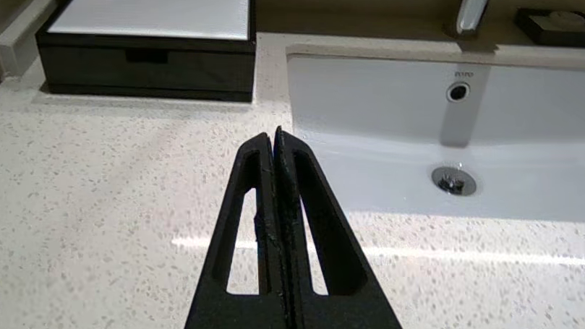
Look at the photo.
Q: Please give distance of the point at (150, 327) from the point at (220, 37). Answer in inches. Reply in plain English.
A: It comes to 11 in.
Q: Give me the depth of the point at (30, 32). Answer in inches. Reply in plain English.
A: Maybe 20 in.
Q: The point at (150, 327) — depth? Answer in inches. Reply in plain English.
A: Maybe 11 in.
